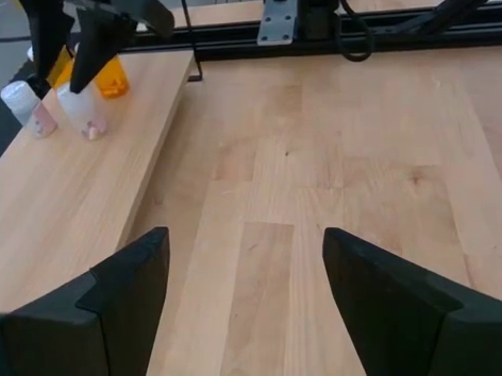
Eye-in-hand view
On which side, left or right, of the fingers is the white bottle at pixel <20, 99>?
To reach the white bottle at pixel <20, 99>, the hand has to go left.
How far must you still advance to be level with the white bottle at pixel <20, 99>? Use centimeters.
To be level with the white bottle at pixel <20, 99>, the gripper must still advance 28.8 centimeters.
